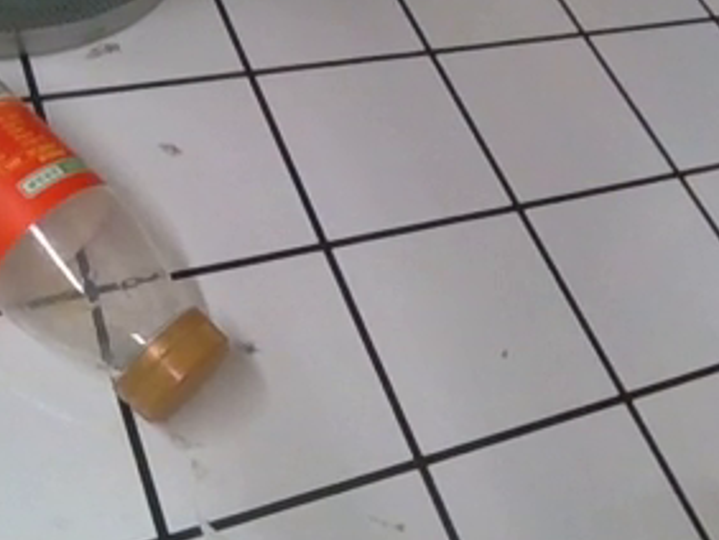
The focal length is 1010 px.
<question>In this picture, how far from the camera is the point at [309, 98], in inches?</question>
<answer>18.6 in</answer>
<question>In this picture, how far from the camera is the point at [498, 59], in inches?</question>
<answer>20.7 in</answer>
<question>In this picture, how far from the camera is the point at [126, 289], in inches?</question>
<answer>13.9 in</answer>
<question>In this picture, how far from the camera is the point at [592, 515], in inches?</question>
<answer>15.7 in</answer>
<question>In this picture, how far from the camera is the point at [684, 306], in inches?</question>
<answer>18.4 in</answer>
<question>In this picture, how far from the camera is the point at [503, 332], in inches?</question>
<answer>17.0 in</answer>
